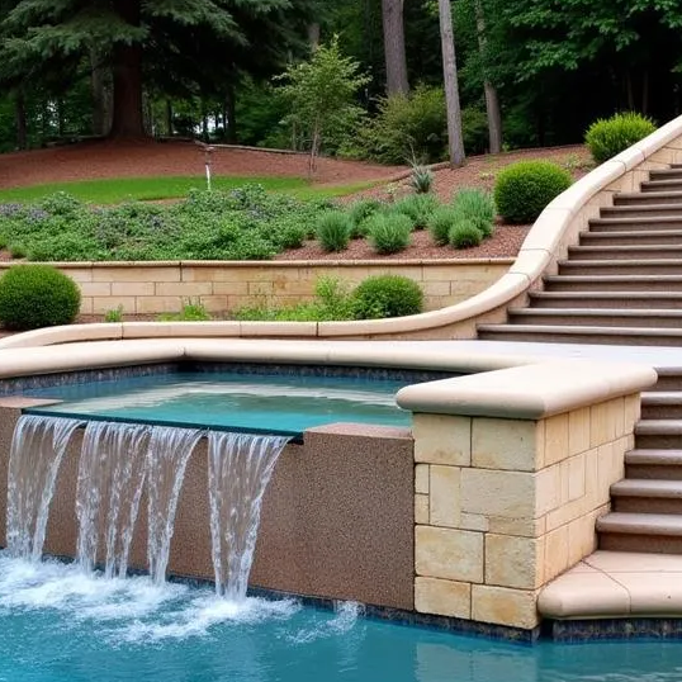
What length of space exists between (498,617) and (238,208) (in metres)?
11.5

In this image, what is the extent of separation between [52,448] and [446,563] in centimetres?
288

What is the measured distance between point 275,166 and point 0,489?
16.8 m

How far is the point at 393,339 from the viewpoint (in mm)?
11665

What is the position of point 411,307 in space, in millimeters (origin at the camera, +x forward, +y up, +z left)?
(12260, 340, -724)

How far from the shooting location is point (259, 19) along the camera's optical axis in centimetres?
2610

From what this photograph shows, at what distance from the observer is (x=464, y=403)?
5818 mm

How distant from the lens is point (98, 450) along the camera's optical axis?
24.1ft

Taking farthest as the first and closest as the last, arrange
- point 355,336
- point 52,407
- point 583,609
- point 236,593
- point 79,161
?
point 79,161
point 355,336
point 52,407
point 236,593
point 583,609

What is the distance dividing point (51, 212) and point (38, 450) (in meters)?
10.1

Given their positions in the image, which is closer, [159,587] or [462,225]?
[159,587]

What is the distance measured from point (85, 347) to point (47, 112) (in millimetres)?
34340

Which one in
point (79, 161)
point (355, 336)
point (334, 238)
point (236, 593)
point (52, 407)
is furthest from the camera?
point (79, 161)

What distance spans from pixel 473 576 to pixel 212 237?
9.71 m

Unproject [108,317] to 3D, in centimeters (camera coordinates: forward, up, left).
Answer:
(1382, 25, 261)

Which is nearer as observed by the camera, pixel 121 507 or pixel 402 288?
pixel 121 507

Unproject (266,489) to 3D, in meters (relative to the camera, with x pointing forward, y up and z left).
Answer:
(6.63, -0.83, 0.41)

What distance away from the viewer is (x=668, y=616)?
18.7 ft

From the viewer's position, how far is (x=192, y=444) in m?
6.93

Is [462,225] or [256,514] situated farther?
[462,225]

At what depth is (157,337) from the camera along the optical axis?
1195 cm

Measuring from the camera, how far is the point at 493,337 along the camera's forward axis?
11353 millimetres

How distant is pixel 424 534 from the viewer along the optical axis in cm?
609
